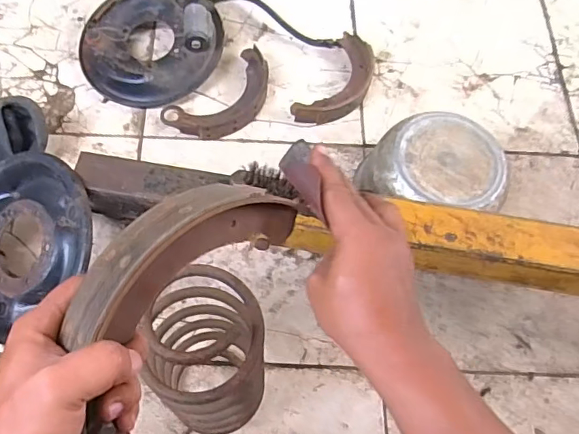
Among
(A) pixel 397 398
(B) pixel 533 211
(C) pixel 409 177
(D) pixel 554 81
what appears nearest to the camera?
(A) pixel 397 398

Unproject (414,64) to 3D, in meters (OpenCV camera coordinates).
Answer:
(0.231, -0.289, 1.057)

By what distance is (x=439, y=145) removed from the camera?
2.705 feet

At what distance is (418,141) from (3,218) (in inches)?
25.17

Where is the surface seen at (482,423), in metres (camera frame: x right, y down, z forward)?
(0.106, 0.117, 0.292)

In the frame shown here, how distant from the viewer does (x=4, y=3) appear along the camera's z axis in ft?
3.320

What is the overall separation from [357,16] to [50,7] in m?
0.621

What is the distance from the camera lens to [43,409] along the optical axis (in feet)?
0.771

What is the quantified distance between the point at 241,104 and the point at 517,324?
594 mm

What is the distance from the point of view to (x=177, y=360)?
0.450m

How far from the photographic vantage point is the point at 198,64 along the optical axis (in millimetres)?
953

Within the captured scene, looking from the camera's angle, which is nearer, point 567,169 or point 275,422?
point 275,422

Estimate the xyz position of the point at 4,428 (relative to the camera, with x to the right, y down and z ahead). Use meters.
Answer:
(-0.148, 0.109, 0.238)

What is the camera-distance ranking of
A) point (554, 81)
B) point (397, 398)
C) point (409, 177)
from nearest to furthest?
point (397, 398)
point (409, 177)
point (554, 81)

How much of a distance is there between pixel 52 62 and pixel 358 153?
606mm

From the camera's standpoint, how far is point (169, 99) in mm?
937

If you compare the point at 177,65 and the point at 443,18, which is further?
the point at 443,18

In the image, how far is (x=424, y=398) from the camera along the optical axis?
0.982 feet

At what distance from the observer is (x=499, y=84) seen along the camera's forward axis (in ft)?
3.484

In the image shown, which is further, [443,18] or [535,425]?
[443,18]

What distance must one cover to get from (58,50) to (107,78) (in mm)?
130

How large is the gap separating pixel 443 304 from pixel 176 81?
60.2cm

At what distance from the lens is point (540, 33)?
1.137 meters
